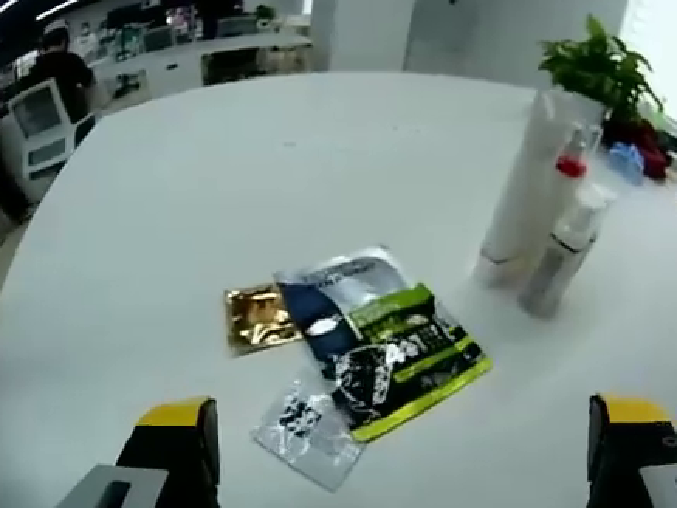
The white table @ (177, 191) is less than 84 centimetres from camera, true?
Yes.
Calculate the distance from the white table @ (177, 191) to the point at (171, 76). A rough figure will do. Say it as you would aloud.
One hundred ninety-four centimetres.
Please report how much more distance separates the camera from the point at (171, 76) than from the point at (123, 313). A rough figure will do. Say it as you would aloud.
One hundred forty-eight centimetres.
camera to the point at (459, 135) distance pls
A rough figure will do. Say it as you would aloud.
Fifty-seven centimetres.
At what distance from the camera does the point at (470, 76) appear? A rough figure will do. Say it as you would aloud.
Two hundred fifty-one centimetres.
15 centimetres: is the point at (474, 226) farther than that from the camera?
Yes.
